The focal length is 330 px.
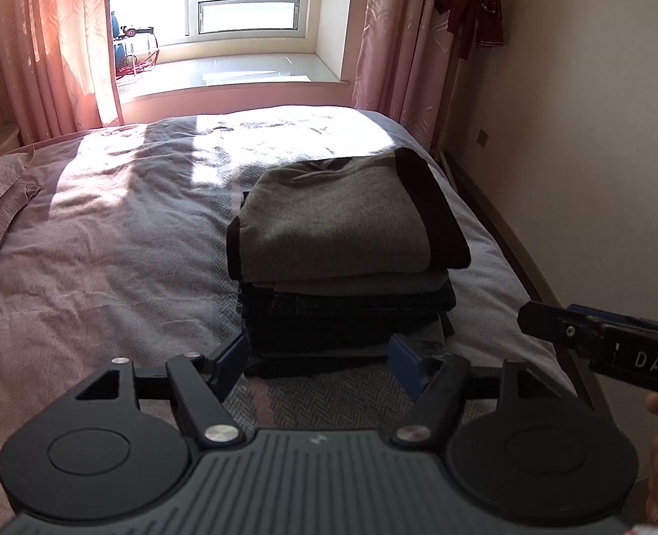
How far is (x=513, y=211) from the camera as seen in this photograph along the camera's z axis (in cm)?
146.2

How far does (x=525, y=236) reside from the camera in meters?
1.393

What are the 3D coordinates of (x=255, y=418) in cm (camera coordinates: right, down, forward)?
(-9.4, 19.6, 38.9)

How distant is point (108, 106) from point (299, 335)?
1499mm

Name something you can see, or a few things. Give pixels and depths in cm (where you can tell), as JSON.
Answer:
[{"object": "folded grey-brown sweater", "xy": [337, 226], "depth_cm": 35.1}, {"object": "wall", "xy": [569, 134], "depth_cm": 100.3}, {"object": "window sill", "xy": [239, 75]}, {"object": "bed", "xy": [107, 254], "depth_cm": 54.3}]

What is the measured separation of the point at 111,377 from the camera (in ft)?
0.256

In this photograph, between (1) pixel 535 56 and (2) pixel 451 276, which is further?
(1) pixel 535 56

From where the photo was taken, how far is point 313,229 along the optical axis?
350 mm

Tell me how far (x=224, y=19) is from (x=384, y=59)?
121.5 cm

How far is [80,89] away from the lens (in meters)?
1.058

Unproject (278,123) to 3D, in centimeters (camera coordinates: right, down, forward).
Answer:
(-14.8, -42.6, 90.5)

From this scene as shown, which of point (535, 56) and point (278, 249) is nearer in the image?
point (278, 249)

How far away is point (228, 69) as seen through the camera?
1.528 metres

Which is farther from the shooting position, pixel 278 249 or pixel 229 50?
pixel 229 50

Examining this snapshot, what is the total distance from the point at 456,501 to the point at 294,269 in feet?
1.028

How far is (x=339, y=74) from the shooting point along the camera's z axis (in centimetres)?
148.7

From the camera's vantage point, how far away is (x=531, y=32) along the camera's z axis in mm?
993

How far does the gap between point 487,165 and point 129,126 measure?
170.4 cm
